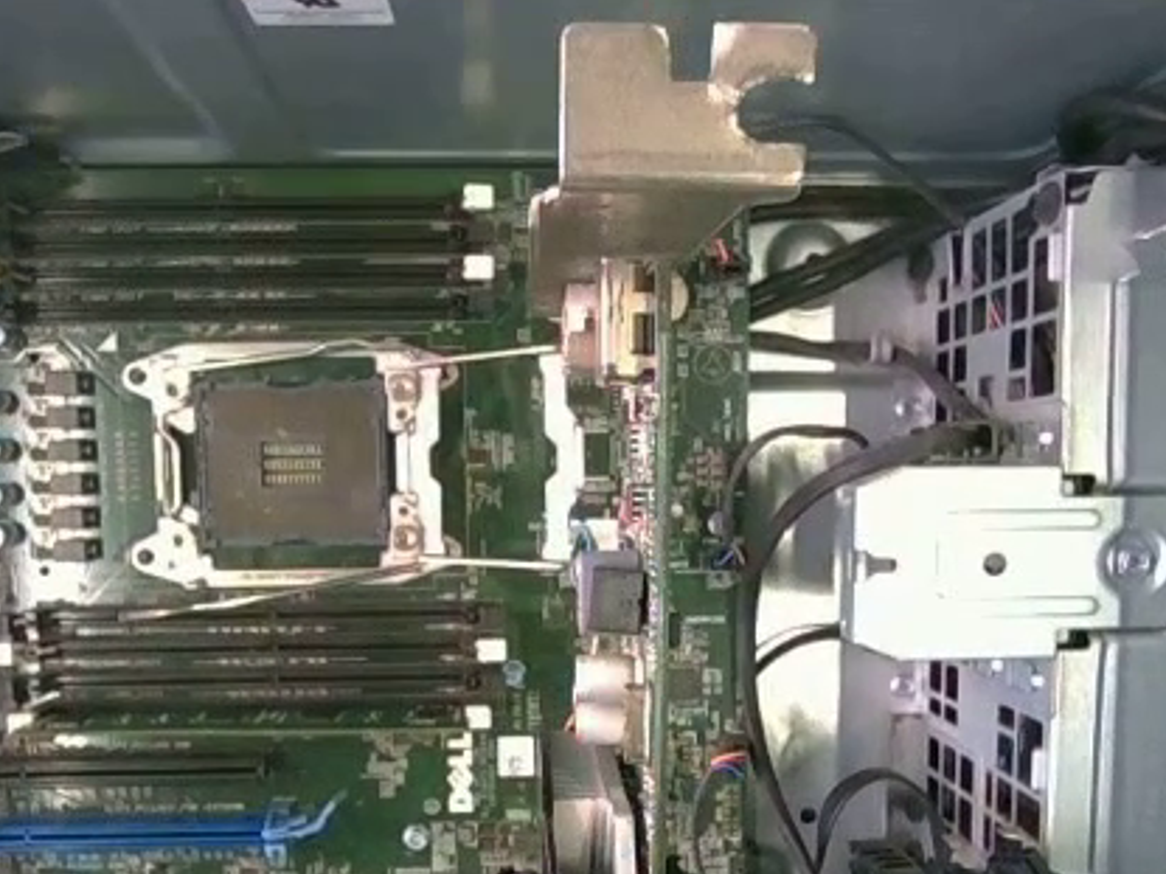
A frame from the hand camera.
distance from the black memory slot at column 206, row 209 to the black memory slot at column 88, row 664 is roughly 14.5 centimetres
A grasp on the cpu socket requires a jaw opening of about 8.5 centimetres.
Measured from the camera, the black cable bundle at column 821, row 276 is 35.8 centimetres away.
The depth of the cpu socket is 34.3 centimetres.
